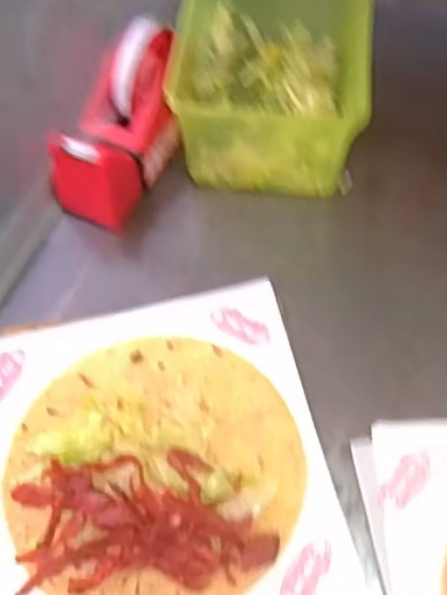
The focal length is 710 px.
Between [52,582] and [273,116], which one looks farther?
[273,116]

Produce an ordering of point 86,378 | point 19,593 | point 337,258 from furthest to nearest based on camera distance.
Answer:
1. point 337,258
2. point 86,378
3. point 19,593

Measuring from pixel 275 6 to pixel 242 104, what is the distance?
4.27 inches

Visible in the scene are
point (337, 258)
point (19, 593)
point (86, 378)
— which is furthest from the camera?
point (337, 258)

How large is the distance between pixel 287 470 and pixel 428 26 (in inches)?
19.25

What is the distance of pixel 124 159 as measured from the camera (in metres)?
0.566

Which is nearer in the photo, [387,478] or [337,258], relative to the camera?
[387,478]

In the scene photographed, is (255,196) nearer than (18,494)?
No

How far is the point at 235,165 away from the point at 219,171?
0.049 ft

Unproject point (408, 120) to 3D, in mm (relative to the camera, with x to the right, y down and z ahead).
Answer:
(169, -161, 656)

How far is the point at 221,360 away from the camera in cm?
54.1

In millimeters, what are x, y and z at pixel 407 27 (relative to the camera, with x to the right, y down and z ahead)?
(185, -271, 728)

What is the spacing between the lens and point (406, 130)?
2.126ft

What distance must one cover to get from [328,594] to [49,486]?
0.203 metres

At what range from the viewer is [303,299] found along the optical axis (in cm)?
56.1

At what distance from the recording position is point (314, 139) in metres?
0.620

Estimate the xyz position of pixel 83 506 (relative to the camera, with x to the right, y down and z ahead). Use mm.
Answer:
(-95, 141, 474)

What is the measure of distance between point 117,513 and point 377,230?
313 mm

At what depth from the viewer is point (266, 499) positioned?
486 millimetres

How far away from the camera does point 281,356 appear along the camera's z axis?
21.16 inches

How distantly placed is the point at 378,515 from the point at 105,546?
0.185 m

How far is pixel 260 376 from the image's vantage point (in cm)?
52.8

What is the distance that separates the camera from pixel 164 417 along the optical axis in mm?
518
